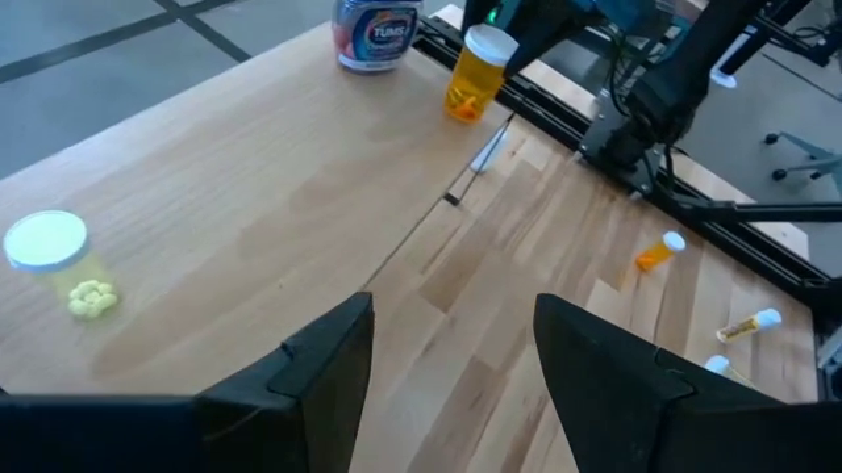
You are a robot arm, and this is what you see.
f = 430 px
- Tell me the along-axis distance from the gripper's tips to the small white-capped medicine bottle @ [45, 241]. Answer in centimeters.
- 6.0 centimeters
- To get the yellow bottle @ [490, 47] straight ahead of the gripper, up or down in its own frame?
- up
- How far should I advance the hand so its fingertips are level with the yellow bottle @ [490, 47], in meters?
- 0.274 meters
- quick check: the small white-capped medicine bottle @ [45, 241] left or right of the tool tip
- left
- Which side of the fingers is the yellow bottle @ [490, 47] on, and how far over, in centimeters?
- 4.2 centimeters to the right
